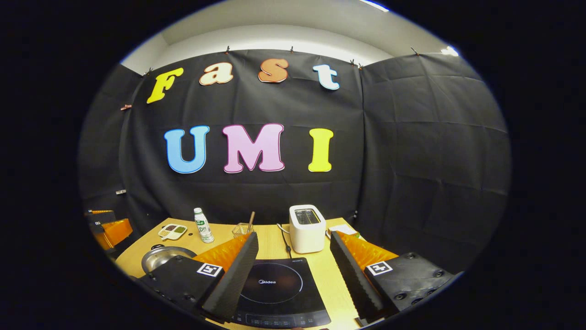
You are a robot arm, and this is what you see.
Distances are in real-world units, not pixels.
Now find how far pixel (187, 235) is from pixel (384, 93). -> They're about 162.5 cm apart.
What's the depth to pixel (187, 246)? -> Around 45.9 cm.
Depth order question: does pixel (299, 251) come after pixel (271, 104) going away from the camera? Yes or no? -> No.
Along the viewing direction, how far away is pixel (261, 235)? -> I'd estimate 66.1 cm.
For the log: distance between pixel (299, 251) and pixel (278, 202)? -> Looks like 46.0 cm.
Which is farther out, pixel (384, 93) or pixel (187, 235)? -> Pixel (384, 93) sits farther back.
Calculate the distance from pixel (271, 104) to pixel (187, 246). -> Roughly 102.3 cm in a straight line.
